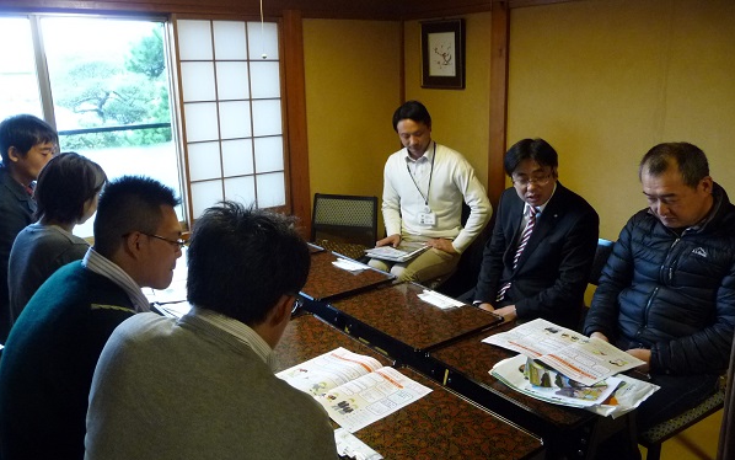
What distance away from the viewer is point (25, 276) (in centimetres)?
173

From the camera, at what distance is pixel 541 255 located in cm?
242

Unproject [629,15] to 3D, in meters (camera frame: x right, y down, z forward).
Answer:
(1.36, -1.11, 3.04)

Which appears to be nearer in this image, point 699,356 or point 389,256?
point 699,356

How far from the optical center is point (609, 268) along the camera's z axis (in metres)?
2.21

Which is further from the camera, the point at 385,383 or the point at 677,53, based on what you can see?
the point at 677,53

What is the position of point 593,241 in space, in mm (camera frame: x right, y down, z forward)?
(906, 47, 2361)

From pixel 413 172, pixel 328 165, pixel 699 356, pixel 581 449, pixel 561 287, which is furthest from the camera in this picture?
pixel 328 165

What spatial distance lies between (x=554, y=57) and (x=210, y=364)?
3087 mm

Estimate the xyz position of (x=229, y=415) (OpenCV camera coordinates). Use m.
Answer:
(-0.20, 0.27, 0.87)

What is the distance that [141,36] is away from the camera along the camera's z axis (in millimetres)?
3753

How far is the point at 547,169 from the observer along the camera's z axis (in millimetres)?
2340

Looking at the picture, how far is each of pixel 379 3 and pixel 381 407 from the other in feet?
11.6

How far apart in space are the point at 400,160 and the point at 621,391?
2274 millimetres

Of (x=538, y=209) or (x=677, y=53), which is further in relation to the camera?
(x=677, y=53)

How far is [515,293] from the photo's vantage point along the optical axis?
251 cm

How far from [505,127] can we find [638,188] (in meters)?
0.95

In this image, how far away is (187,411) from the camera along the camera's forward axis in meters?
0.87

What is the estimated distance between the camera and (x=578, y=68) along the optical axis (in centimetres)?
332

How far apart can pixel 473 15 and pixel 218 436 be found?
11.7 feet

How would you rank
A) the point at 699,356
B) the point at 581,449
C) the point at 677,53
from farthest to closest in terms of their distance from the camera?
1. the point at 677,53
2. the point at 699,356
3. the point at 581,449

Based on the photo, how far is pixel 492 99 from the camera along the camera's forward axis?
382 cm

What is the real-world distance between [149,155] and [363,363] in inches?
116
